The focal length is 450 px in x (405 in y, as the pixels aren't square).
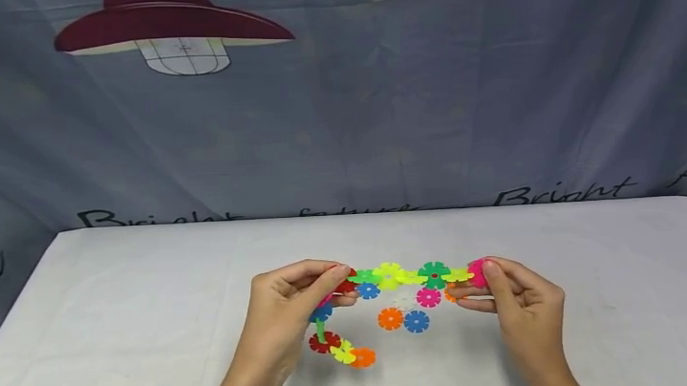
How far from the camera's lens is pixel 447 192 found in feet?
2.110

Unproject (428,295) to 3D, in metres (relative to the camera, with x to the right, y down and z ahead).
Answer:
(0.114, 0.153, 0.588)

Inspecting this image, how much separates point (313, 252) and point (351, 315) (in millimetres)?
133

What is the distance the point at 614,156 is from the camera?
1.978 feet

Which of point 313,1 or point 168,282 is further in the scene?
point 168,282

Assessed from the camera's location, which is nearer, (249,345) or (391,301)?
(249,345)

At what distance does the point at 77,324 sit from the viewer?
2.096 ft

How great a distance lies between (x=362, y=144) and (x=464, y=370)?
32.7 centimetres

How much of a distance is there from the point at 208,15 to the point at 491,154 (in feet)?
1.201

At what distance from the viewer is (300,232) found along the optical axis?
0.705 m

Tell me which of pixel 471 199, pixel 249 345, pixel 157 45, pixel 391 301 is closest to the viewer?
pixel 249 345

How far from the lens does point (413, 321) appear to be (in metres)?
0.569

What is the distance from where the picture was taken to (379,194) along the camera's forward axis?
0.661 meters

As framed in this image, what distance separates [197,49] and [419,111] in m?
0.233

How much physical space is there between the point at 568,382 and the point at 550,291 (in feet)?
0.305

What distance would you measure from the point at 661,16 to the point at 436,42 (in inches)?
10.05

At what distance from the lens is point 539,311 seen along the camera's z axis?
0.385m

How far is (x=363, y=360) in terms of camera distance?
0.479 meters

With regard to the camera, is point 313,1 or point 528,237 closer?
point 313,1

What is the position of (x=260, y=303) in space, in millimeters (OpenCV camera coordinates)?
(-73, 112, 427)

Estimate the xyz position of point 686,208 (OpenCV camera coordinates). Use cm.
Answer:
(54.5, 2.7, 63.3)

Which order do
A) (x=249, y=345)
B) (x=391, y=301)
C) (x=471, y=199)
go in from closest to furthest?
(x=249, y=345) < (x=391, y=301) < (x=471, y=199)

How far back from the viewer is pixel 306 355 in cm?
55.1
